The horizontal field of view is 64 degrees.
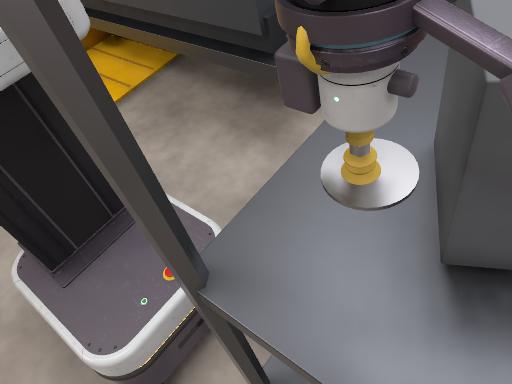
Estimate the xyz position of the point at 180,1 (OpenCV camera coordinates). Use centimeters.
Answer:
(-29.9, -75.4, 163.1)

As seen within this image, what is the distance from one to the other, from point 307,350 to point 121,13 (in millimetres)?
2054

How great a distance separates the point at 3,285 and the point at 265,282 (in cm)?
142.9

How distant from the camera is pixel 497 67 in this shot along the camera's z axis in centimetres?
13.9

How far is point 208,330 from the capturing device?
1.23 m

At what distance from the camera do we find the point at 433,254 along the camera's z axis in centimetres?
42.7

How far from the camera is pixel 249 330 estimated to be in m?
0.41

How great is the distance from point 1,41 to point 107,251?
676 mm

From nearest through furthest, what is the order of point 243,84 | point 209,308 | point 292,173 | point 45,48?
point 45,48 → point 209,308 → point 292,173 → point 243,84

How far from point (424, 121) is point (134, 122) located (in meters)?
1.69

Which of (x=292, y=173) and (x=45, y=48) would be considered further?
(x=292, y=173)

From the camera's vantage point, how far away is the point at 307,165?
21.53 inches

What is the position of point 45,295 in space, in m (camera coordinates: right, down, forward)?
(-0.572, 0.281, 1.120)

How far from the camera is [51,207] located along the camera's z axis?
1070mm

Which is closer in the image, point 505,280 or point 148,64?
point 505,280

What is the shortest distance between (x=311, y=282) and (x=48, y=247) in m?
0.92

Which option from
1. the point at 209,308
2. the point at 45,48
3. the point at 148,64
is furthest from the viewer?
the point at 148,64

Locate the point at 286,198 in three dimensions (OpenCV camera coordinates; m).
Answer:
(0.038, 0.008, 0.517)

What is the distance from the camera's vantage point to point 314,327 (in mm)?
402

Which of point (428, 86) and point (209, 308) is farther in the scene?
point (428, 86)

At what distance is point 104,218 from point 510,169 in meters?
1.11

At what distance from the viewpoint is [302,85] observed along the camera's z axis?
0.712ft

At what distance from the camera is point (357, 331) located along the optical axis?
15.41 inches
